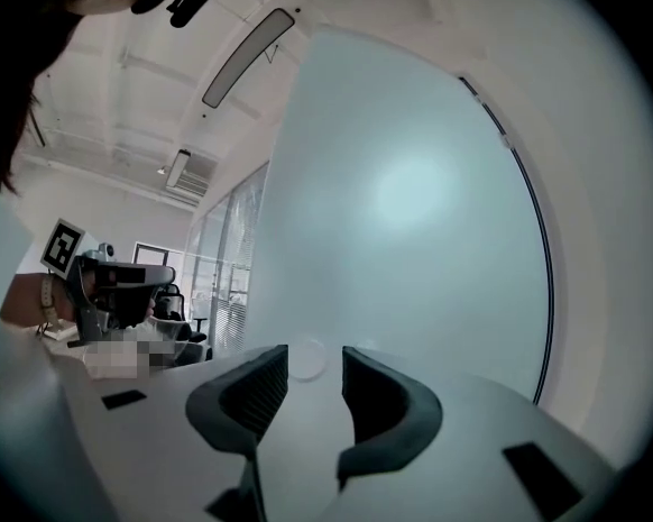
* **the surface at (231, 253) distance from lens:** 157 centimeters
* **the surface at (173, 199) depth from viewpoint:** 287 centimeters
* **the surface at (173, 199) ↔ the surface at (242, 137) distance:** 224 centimeters
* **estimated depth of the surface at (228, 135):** 227 centimeters
